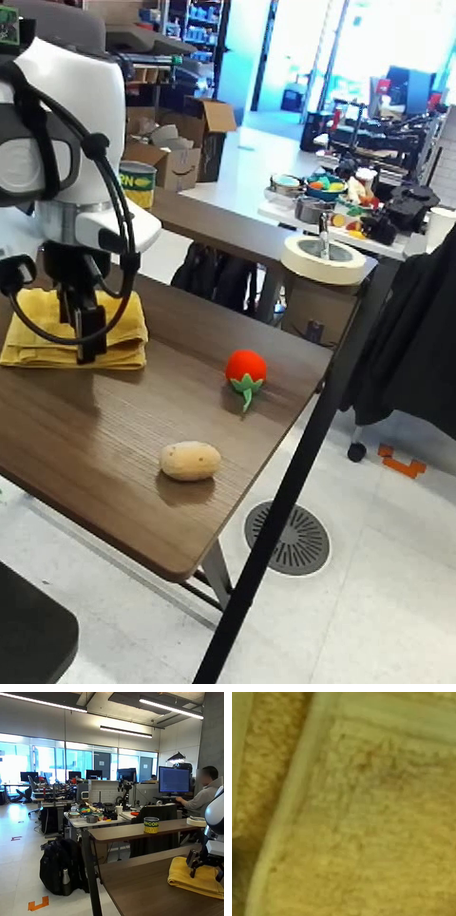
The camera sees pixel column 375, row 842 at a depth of 15.0 centimetres.
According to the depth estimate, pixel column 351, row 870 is 15.1 centimetres from the camera.
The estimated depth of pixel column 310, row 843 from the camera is 14.6 centimetres.
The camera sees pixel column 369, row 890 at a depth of 15.4 centimetres.
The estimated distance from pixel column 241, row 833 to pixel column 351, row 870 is 3.2 centimetres.
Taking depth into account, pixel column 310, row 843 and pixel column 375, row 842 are 1.7 centimetres apart.
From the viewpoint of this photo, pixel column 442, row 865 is 15.7 centimetres away.
